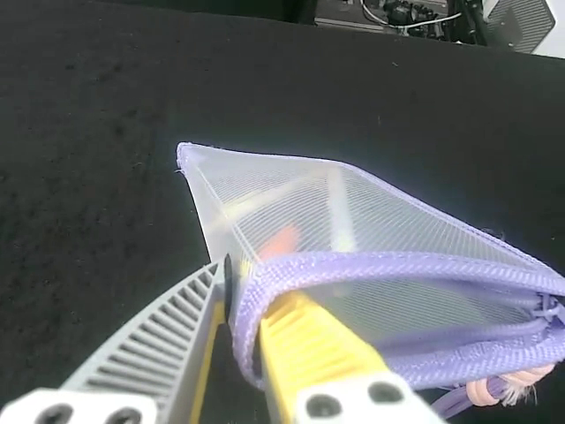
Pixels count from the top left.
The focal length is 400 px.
### i need the depth for the surface at column 66, row 236
(Unit: cm)
26.0

### Guess how far the surface at column 124, row 130 is from the lens. (Unit: cm)
30.0

### Estimate the distance between the camera and the surface at column 448, row 376. (Unit: cm)
13.3

### Okay, how far behind the surface at column 88, row 261 does the surface at column 508, row 93 sit? (Unit: cm)
9.9

